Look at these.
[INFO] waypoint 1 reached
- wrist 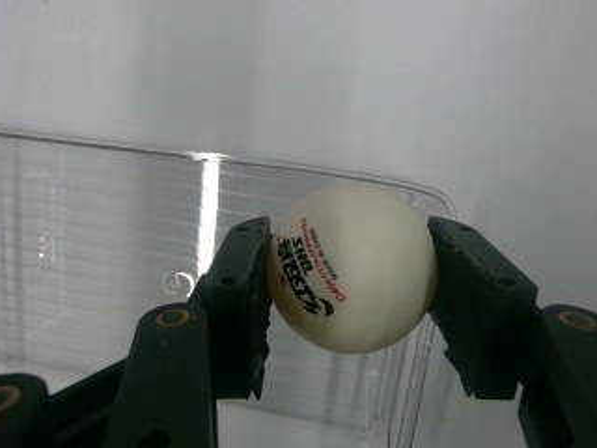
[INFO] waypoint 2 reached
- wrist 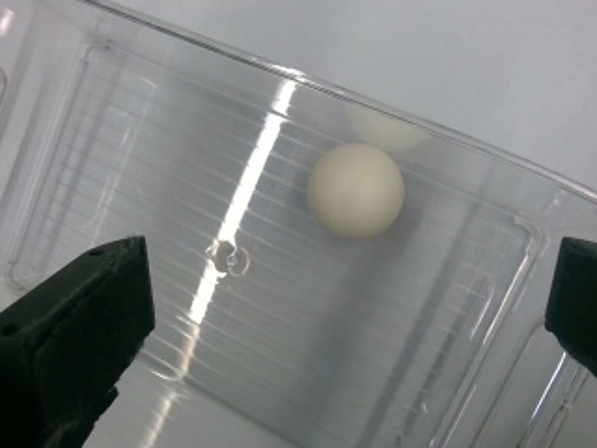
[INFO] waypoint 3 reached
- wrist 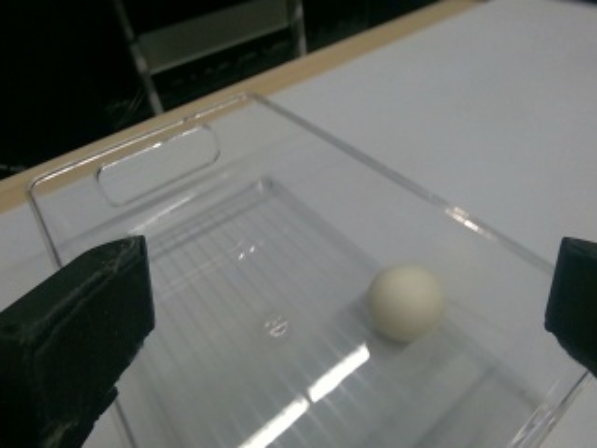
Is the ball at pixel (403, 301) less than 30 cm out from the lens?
Yes
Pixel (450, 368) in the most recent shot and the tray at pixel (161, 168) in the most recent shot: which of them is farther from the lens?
I'd go with the tray at pixel (161, 168) in the most recent shot.
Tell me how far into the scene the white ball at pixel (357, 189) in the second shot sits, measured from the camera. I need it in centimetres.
Looks like 16.8 cm.
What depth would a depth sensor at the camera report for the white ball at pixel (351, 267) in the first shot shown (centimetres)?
Approximately 7.5 cm.
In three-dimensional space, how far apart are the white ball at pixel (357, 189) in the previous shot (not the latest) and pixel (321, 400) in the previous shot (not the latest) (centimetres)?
I'd say 11.7 cm.
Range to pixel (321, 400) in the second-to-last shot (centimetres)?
That's 21.2 cm.
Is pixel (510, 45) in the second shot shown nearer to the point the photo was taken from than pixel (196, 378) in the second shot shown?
Yes
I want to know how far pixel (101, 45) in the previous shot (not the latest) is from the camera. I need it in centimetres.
I'd say 23.3 cm.
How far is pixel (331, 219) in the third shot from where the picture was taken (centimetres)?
About 31.2 cm.
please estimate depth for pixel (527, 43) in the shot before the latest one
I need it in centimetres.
Roughly 18.1 cm from the viewpoint.
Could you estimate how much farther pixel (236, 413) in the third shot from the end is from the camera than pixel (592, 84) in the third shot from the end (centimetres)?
by 7.4 cm
